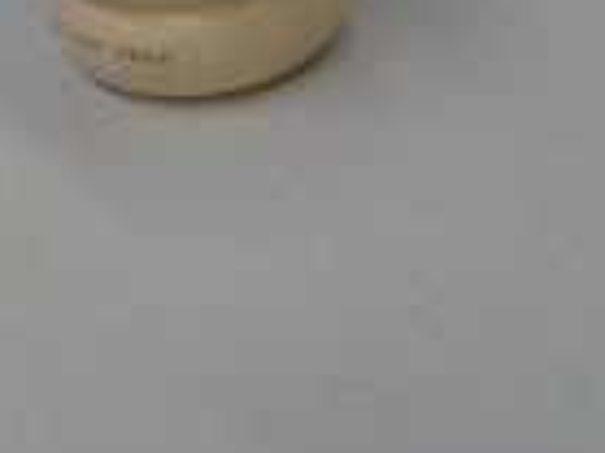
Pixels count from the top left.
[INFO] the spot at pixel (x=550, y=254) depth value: 25.0 centimeters
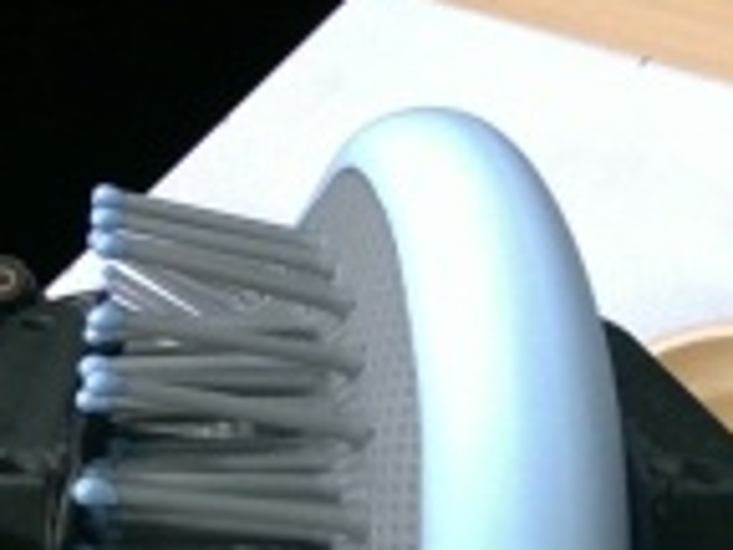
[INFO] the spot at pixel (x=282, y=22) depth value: 140.2 centimeters
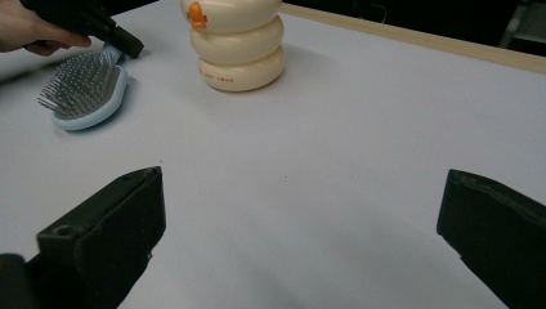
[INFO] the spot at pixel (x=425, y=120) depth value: 25.6 centimeters
